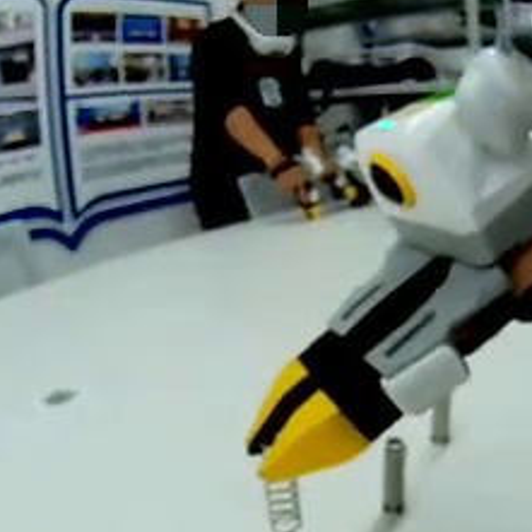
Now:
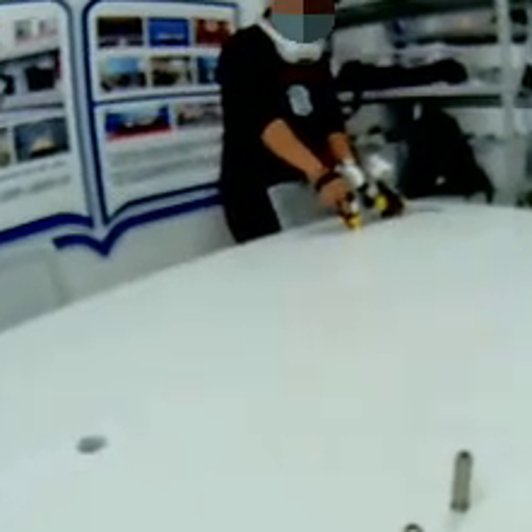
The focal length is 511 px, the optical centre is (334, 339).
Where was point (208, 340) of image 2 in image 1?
[178, 312]
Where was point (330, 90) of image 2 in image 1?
[301, 86]
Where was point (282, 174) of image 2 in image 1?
[251, 165]
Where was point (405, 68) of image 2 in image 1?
[375, 67]
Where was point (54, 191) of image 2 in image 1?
[25, 184]
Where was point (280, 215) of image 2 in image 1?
[249, 203]
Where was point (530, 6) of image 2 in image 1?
[500, 7]
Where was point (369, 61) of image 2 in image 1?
[339, 60]
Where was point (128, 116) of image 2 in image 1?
[100, 111]
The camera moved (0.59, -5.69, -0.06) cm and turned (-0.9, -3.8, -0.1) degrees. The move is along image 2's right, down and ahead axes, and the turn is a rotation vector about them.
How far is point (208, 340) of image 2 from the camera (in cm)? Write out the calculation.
Same point in image 1: (178, 312)
Lens distortion: too large to triangulate
Depth by eye ≈ 79.0 cm
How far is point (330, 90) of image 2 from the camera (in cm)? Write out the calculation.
Same point in image 1: (301, 86)
Lens distortion: too large to triangulate
Depth by eye ≈ 159.0 cm
